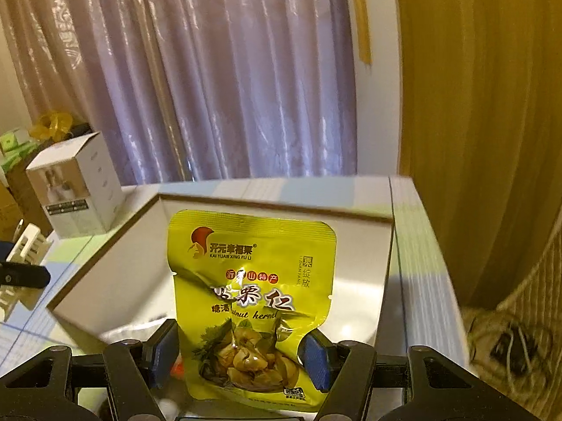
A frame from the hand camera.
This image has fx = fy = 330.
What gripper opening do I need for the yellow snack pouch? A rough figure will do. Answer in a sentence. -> The real-world width of the yellow snack pouch is close to 0.07 metres.
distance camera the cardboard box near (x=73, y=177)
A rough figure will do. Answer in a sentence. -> The scene depth at the cardboard box near (x=73, y=177) is 0.56 metres.
